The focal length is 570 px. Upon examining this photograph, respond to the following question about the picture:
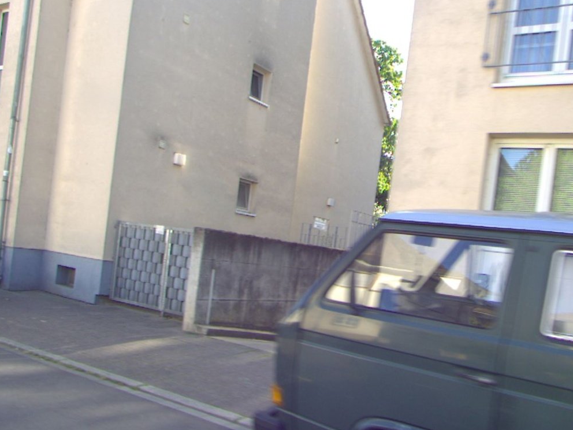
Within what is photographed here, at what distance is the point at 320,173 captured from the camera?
1814 centimetres

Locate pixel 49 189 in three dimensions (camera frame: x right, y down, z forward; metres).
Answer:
(-4.90, -0.48, 12.56)

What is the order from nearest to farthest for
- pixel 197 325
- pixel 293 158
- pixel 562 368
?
pixel 562 368, pixel 197 325, pixel 293 158

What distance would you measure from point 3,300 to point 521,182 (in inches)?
360

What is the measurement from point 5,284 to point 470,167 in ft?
31.9

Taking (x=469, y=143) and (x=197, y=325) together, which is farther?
(x=197, y=325)

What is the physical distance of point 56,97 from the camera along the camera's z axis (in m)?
12.6

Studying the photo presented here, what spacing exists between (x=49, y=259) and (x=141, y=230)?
8.52 feet

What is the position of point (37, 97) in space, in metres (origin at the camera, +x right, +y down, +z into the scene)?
(-4.98, -2.24, 12.32)

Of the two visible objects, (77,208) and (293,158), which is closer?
(77,208)

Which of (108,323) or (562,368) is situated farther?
(108,323)

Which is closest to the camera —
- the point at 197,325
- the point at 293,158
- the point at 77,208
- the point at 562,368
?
the point at 562,368

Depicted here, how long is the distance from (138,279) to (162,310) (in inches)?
34.8

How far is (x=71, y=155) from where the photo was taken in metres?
12.3

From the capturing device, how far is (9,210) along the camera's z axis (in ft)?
40.1

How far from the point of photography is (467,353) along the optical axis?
103 inches

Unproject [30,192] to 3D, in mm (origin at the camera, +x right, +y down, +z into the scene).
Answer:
(-5165, -409, 12277)

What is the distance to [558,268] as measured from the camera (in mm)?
2557

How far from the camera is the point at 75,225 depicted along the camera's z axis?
1192 cm

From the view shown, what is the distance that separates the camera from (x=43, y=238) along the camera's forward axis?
493 inches

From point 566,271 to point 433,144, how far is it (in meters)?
4.33

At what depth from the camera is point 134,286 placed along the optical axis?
11075mm

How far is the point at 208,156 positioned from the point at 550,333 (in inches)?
450
